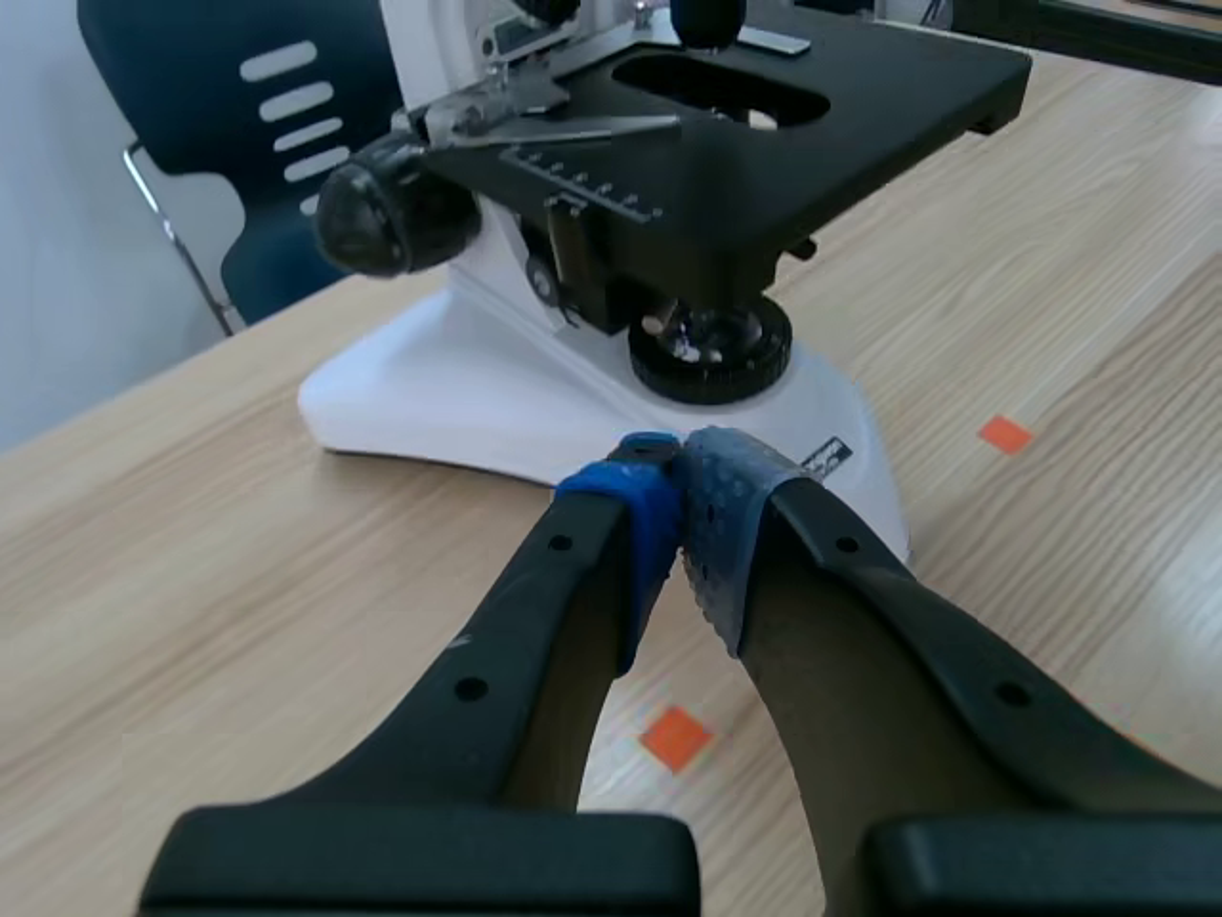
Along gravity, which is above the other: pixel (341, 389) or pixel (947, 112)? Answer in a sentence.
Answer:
Pixel (947, 112) is higher.
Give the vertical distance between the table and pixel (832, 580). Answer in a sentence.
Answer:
Its height is 19 cm.
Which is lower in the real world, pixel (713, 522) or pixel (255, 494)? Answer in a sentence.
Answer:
It's pixel (255, 494).
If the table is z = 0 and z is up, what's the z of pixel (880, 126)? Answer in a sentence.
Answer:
Its height is 18 cm.
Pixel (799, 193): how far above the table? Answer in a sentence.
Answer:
Its height is 18 cm.
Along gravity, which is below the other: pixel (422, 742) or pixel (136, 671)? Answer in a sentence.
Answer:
It's pixel (136, 671).
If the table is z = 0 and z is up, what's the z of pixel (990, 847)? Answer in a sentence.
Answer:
Its height is 22 cm.
